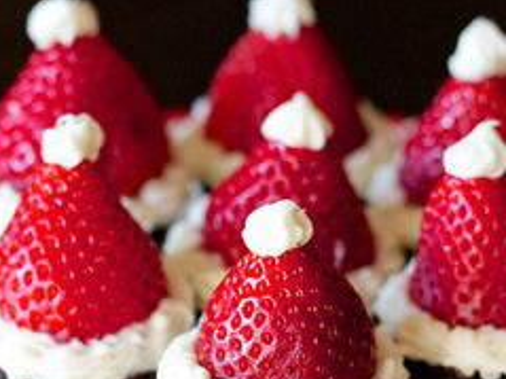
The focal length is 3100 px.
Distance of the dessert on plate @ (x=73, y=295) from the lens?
57.2 cm

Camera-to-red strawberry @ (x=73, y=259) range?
57.0 cm

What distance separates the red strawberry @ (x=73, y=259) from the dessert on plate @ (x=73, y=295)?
0.7 cm

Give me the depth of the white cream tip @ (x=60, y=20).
62.1 cm

